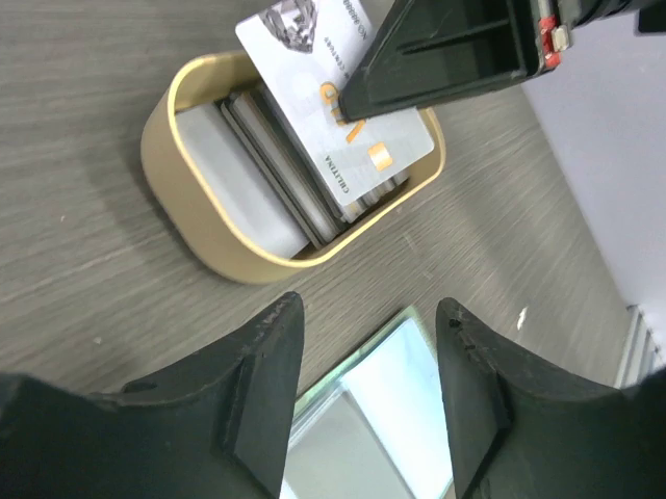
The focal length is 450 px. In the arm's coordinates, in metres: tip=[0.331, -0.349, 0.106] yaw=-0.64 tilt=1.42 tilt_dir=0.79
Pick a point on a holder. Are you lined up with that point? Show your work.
Holder: pixel (392, 415)
Going straight down, the gripper lands at: (239, 358)
Offset right in the image: about 0.093 m
Offset up in the image: about -0.017 m
Image right, in the arm's axes = (cos(yaw), sin(yaw)) = (cos(-0.64), sin(-0.64)) = (0.802, -0.597)
Image up, in the arm's axes = (-sin(yaw), cos(yaw)) = (0.597, 0.802)
Move = offset right * image right + offset up * image up = 0.093 * (0.802, -0.597) + (-0.017) * (0.597, 0.802) = (0.064, -0.069) m
New position = tip + move = (0.331, -0.349) + (0.064, -0.069) = (0.395, -0.418) m
Distance to move = sqrt(0.064^2 + (-0.069)^2) = 0.094 m
Lined up (within 0.02 m)? 0.094 >= 0.02, so no
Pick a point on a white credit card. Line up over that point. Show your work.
White credit card: pixel (313, 99)
Going straight down, the gripper lands at: (239, 358)
Offset right in the image: about -0.019 m (as if seen from straight overhead; perspective puts the point's pixel right of the landing spot)
Offset up in the image: about 0.093 m
Image right, in the arm's axes = (cos(yaw), sin(yaw)) = (cos(-0.64), sin(-0.64)) = (0.802, -0.597)
Image up, in the arm's axes = (-sin(yaw), cos(yaw)) = (0.597, 0.802)
Move = offset right * image right + offset up * image up = -0.019 * (0.802, -0.597) + 0.093 * (0.597, 0.802) = (0.040, 0.086) m
New position = tip + move = (0.331, -0.349) + (0.040, 0.086) = (0.371, -0.263) m
Distance to move = sqrt(0.040^2 + 0.086^2) = 0.095 m
Lined up already (within 0.02 m)? 0.095 >= 0.02, so no
